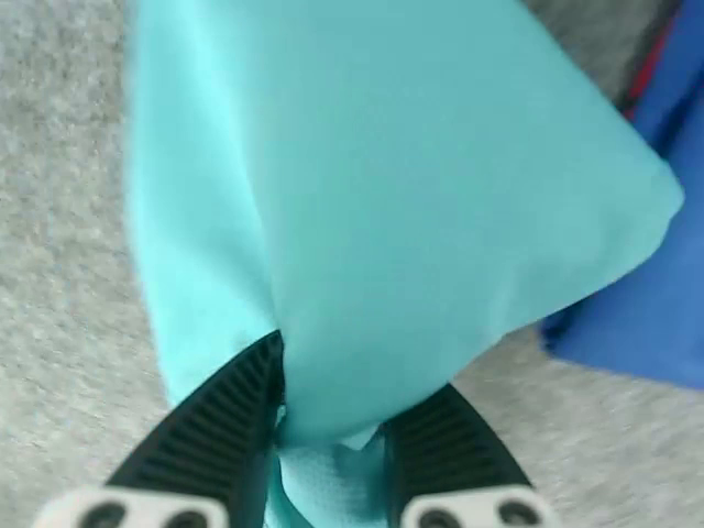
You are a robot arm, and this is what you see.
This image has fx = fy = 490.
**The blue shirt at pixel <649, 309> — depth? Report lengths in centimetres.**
15.7 cm.

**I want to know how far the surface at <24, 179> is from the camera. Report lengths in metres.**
0.176 m.

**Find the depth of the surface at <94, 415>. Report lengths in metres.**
0.233 m.

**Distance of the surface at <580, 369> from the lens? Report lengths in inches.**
8.3 in.

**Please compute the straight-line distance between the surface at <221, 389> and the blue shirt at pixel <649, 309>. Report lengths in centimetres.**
13.2 cm.

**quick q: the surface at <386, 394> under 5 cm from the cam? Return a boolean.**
False

